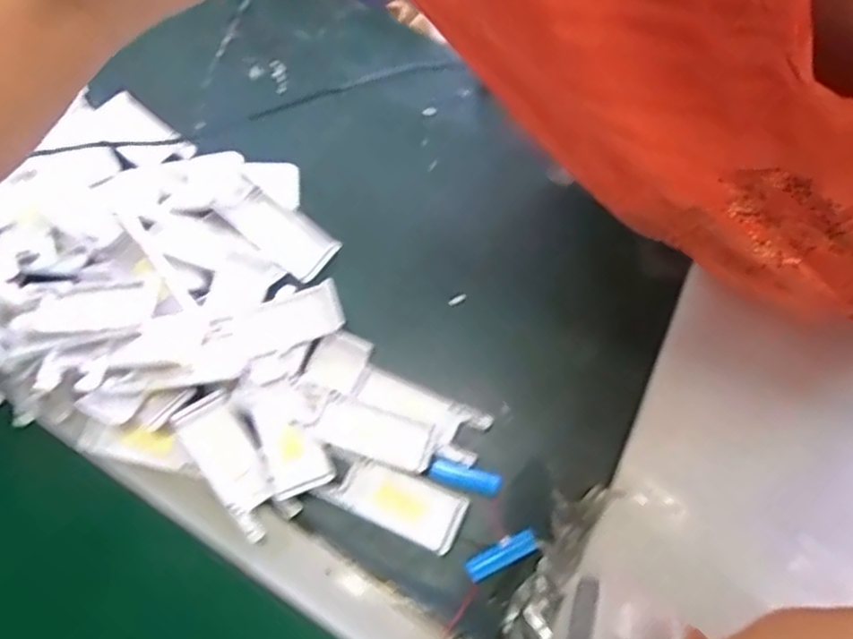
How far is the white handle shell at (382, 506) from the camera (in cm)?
49.9
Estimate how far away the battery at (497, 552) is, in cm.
47.8
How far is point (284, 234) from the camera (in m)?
0.558
